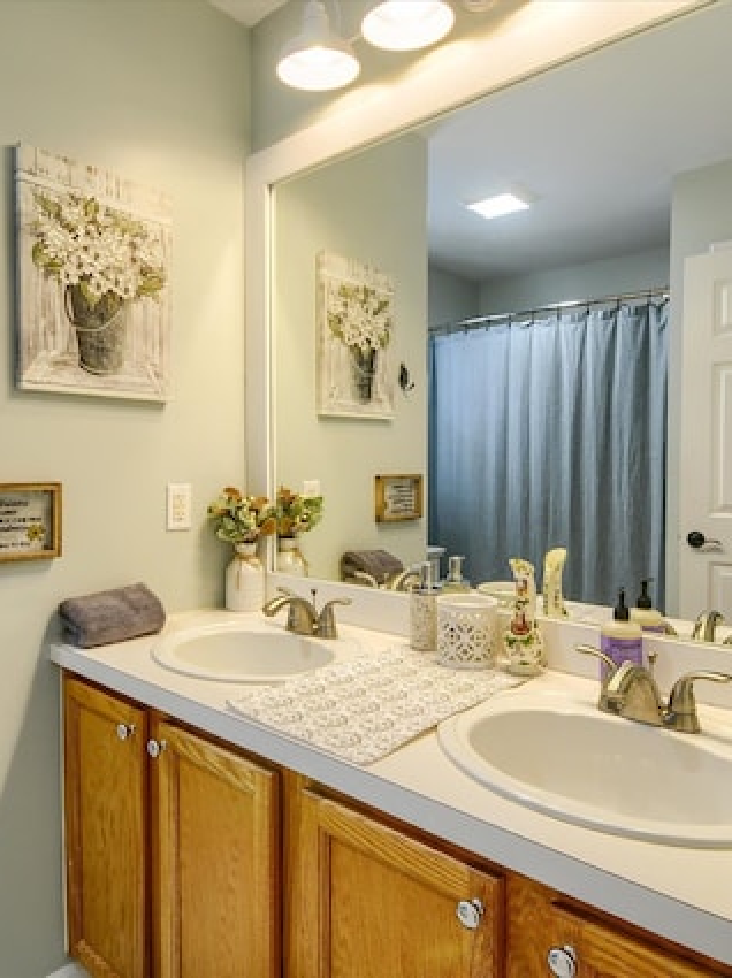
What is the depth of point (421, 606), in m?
1.493
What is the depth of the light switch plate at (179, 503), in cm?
182.2
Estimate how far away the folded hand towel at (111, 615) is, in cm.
158.8
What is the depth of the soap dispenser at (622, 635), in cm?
118.6
